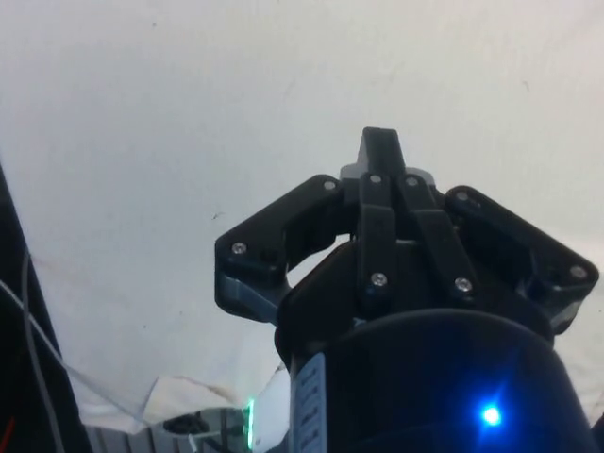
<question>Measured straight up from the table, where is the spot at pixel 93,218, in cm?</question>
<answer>0.0</answer>
